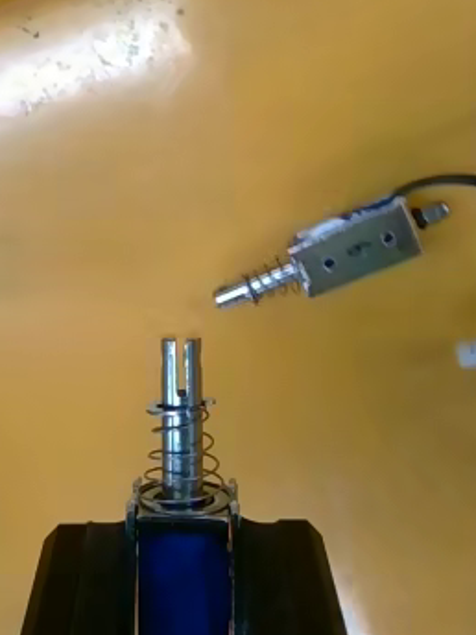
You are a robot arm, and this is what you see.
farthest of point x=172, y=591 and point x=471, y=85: point x=471, y=85
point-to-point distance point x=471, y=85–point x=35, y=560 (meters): 0.178
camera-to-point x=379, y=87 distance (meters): 0.176
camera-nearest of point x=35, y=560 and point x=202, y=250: point x=202, y=250
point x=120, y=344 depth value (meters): 0.200
